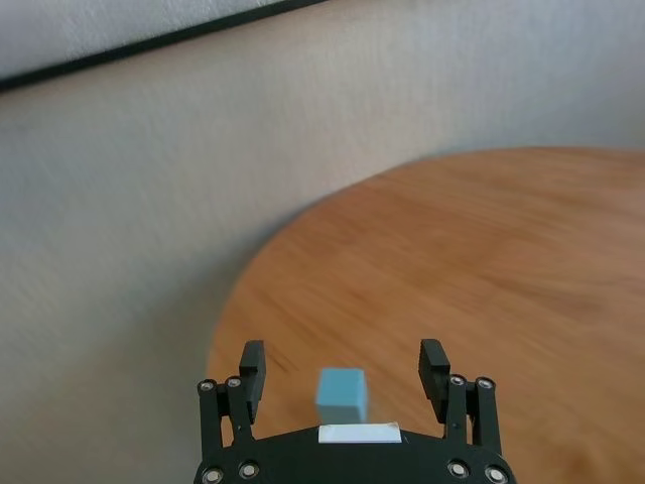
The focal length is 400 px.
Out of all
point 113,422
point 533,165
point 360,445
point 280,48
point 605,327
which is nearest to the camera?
point 360,445

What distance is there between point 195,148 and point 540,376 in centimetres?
41.6

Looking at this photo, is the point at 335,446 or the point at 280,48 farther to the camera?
the point at 280,48

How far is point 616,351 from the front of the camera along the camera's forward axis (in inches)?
11.24

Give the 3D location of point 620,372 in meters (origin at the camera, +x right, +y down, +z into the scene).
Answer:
(0.211, 0.088, 0.273)

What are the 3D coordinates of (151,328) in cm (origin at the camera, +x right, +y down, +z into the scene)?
(-23.5, 11.6, 55.8)

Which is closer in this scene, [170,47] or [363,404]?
[363,404]

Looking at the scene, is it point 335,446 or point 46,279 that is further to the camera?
point 46,279

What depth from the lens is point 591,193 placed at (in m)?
0.443

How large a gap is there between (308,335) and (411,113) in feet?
1.221

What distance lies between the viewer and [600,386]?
26.8cm

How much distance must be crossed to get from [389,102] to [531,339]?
369 mm

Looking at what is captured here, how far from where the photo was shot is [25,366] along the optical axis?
507 millimetres

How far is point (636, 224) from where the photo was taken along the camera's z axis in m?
0.386

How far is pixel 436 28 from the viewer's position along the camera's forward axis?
0.523 meters

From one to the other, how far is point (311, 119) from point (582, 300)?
1.188 feet

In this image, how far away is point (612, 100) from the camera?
73.3cm

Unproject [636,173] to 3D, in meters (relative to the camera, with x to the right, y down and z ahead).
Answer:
(0.367, -0.083, 0.451)

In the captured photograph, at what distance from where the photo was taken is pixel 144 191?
46.8 cm

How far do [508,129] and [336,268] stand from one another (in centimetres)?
43.7

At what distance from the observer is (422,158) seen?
61.6 cm

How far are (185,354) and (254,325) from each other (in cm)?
27.0

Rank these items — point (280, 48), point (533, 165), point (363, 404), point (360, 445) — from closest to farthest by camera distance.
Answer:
1. point (360, 445)
2. point (363, 404)
3. point (280, 48)
4. point (533, 165)
